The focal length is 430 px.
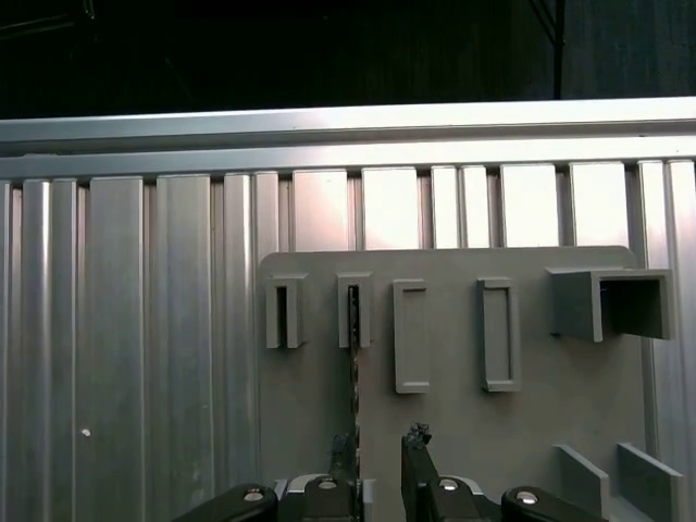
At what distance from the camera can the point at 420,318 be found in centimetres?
22.7

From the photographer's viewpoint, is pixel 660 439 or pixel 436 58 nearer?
pixel 660 439

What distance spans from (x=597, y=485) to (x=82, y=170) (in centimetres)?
31.6

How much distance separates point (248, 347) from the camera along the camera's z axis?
241mm

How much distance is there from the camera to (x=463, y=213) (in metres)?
0.245

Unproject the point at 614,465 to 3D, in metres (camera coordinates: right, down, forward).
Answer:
(0.144, 0.107, 0.229)

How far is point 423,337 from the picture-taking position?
8.90 inches

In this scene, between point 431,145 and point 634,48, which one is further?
point 634,48

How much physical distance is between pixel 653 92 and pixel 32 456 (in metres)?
1.390

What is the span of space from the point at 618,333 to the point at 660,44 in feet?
4.101

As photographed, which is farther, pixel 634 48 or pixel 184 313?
pixel 634 48

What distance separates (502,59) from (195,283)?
1112mm

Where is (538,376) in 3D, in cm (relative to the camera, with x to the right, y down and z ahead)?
(10.5, 6.0, 23.3)

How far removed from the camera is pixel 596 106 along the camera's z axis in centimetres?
24.5

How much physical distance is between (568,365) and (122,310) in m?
0.250

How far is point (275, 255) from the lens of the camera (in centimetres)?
24.0

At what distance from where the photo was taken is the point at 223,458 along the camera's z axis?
23.9 centimetres

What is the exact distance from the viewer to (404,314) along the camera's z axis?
226mm

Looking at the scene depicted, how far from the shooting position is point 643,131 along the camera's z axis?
245 millimetres

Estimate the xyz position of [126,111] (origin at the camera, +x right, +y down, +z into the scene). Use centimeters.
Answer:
(-57.1, -40.4, 111.2)

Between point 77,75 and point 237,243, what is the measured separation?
119.0 centimetres
